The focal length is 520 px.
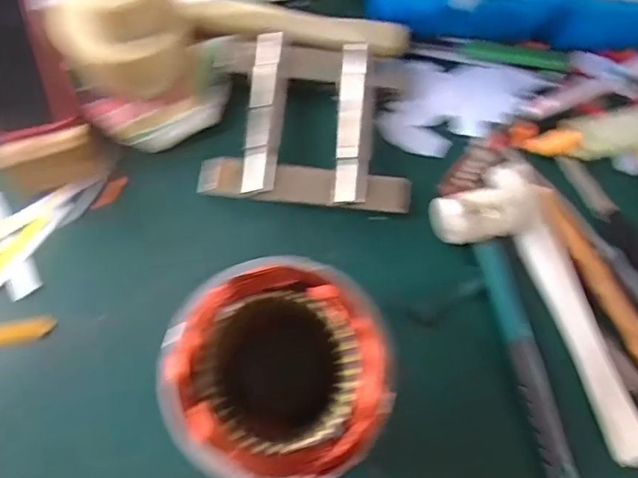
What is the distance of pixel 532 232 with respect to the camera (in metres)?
0.533

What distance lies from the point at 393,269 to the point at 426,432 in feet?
0.528

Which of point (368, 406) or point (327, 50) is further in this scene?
point (327, 50)

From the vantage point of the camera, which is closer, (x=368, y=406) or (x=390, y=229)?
(x=368, y=406)

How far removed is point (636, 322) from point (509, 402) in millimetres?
150

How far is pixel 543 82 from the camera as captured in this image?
1.908 ft

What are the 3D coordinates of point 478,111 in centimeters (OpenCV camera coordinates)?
(17.7, -14.2, 59.0)

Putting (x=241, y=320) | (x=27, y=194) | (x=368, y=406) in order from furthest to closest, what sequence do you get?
(x=27, y=194)
(x=241, y=320)
(x=368, y=406)

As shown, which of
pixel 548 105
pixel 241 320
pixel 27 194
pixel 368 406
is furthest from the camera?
pixel 548 105

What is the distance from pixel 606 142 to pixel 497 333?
247mm

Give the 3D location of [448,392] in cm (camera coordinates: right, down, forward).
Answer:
(12.6, 14.9, 51.3)

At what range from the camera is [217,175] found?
20.15 inches

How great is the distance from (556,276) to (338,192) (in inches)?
9.12

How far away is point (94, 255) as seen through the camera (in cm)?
49.8

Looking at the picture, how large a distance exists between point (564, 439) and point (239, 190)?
380 mm

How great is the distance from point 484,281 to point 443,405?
12.8cm

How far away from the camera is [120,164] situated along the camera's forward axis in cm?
52.9

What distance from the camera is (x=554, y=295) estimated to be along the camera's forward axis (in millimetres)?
527

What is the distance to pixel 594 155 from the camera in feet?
1.911

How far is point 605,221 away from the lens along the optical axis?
21.88 inches

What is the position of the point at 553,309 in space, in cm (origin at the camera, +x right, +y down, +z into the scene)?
(23.1, 7.0, 52.8)

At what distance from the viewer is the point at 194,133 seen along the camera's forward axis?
0.531 m

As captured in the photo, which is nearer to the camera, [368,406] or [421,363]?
[368,406]
